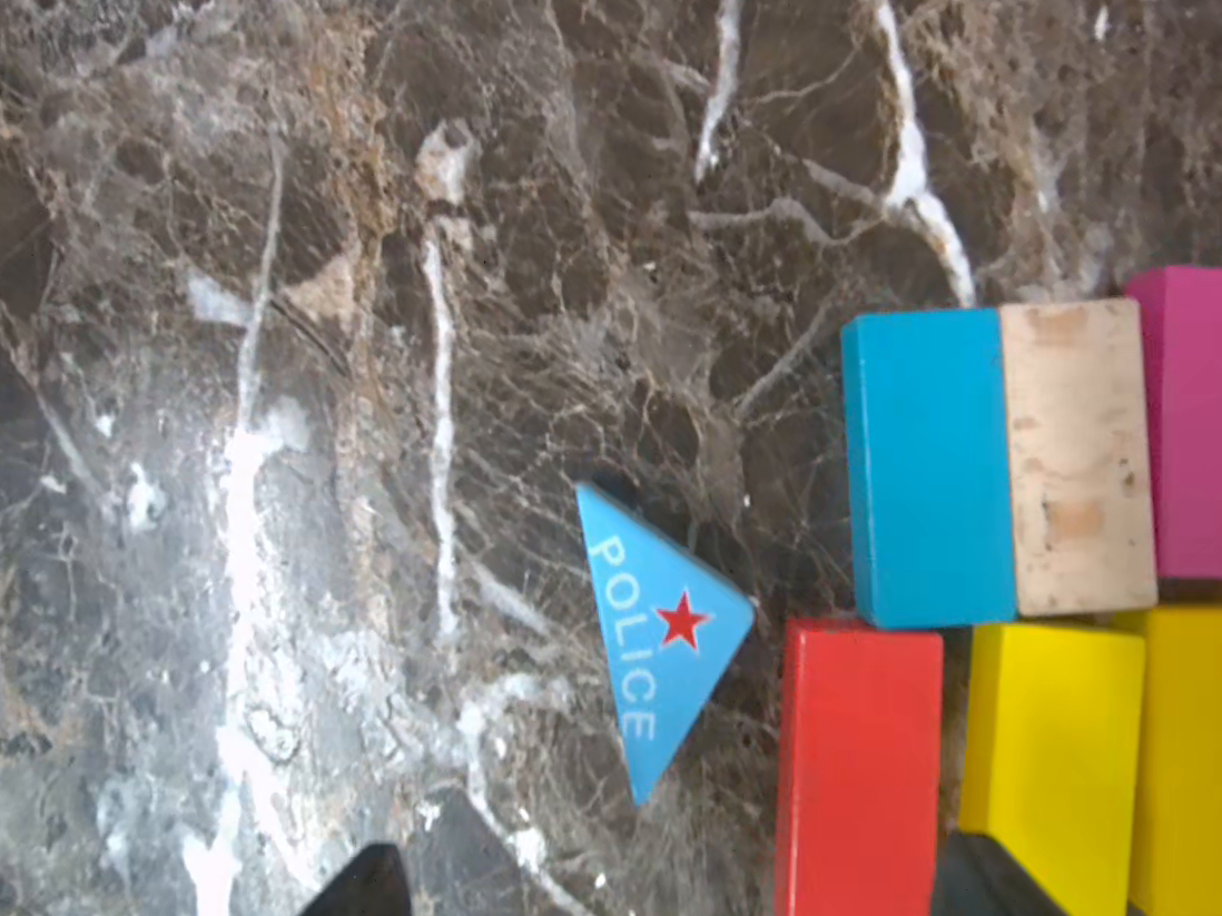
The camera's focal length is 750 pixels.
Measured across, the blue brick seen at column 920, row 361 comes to 3.2 cm.
